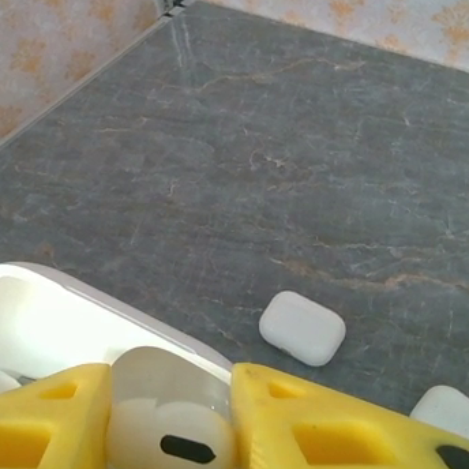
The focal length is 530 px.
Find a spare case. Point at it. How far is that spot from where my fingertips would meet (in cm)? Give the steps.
Where the fingertips would meet: at (173, 388), depth: about 9.3 cm
Spare case: at (303, 327), depth: about 39.2 cm
Forward = object depth - fingertip depth = 39.2 - 9.3 = 29.9 cm
Right of the fingertips: about 9.6 cm
Down from the fingertips: about 6.8 cm
Straight-line distance = sqrt(forward^2 + right^2 + down^2) = sqrt(29.9^2 + 9.6^2 + 6.8^2) = 32.1 cm
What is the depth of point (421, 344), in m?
0.39
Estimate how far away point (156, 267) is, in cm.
47.9
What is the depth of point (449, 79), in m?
0.57
